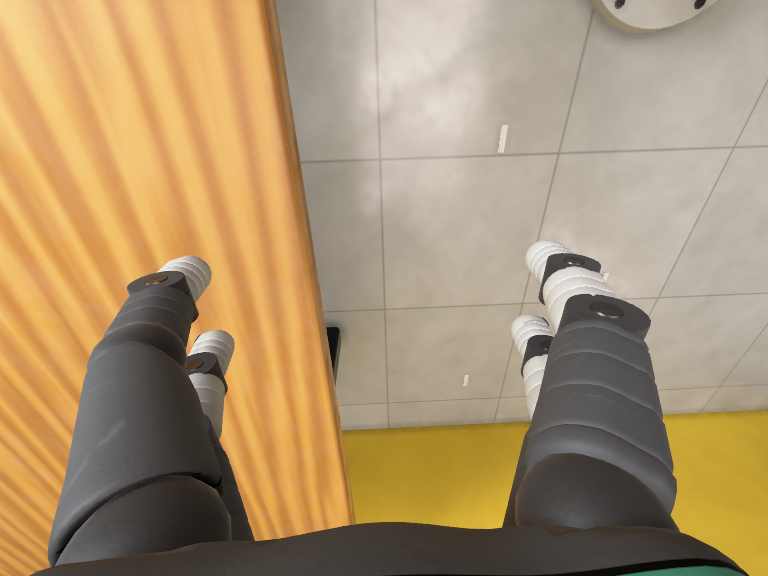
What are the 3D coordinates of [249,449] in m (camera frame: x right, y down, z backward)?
(-0.225, 0.270, -0.505)

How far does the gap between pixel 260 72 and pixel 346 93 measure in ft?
2.53

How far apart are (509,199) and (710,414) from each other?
6.149 feet

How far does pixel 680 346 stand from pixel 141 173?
2.09 m

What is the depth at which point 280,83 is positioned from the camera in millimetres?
264

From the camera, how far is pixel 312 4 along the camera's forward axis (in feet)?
2.63

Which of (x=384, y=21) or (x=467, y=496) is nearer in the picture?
(x=384, y=21)

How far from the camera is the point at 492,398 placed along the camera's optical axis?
161.2 centimetres

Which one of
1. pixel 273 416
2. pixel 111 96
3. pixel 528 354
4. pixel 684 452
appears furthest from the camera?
pixel 684 452

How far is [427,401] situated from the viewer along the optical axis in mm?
1606

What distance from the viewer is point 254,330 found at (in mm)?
382

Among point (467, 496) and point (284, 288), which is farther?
point (467, 496)

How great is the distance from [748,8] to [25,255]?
1.67 meters

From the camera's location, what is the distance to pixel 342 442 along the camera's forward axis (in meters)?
0.55

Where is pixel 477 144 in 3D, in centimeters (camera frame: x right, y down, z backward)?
(30.6, -47.0, -98.8)

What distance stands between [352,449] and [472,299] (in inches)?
40.41

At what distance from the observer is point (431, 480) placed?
57.41 inches

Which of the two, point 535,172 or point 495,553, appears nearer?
point 495,553

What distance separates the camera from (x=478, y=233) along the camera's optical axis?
3.748ft

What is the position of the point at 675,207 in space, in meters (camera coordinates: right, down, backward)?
(1.082, -0.299, -1.119)

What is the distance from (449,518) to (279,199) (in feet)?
5.08

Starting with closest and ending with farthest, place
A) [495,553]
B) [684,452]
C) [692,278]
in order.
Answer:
[495,553]
[692,278]
[684,452]

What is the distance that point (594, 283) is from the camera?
0.288ft
